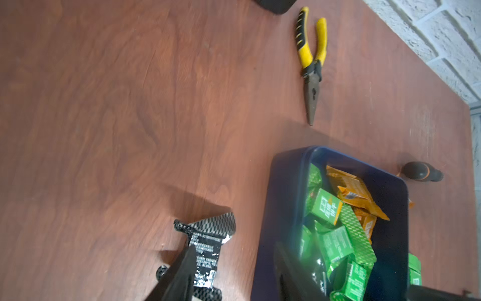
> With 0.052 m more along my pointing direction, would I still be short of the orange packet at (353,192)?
Yes.
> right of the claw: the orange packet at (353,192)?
Yes.
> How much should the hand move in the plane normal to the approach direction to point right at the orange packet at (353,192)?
Right 0.152 m, down 0.054 m.
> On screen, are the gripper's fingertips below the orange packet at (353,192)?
Yes.
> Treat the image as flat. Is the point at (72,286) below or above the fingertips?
Below.
